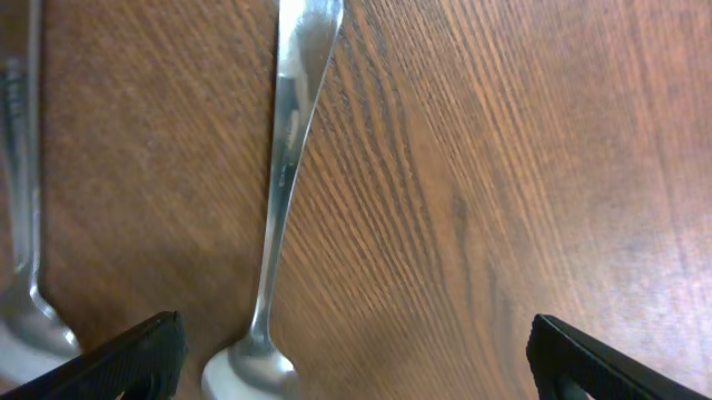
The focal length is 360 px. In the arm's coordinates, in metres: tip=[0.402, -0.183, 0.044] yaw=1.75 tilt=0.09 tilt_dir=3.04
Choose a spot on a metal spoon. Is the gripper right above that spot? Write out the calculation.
Metal spoon: at (248, 372)
Going straight down, the gripper lands at: (350, 244)
Gap right in the image ≈ -0.045 m
Gap up in the image ≈ -0.063 m
Image right, in the arm's axes = (cos(yaw), sin(yaw)) = (cos(1.75), sin(1.75)) = (-0.178, 0.984)
Image up, in the arm's axes = (-sin(yaw), cos(yaw)) = (-0.984, -0.178)
Move = gap right × image right + gap up × image up = -0.045 × (-0.178, 0.984) + (-0.063) × (-0.984, -0.178) = (0.070, -0.033) m
New position = tip + move = (0.402, -0.183) + (0.070, -0.033) = (0.472, -0.216) m
Distance to move = √(0.070² + (-0.033)²) = 0.077 m
Lined up (within 0.02 m)? 0.077 ≥ 0.02, so no
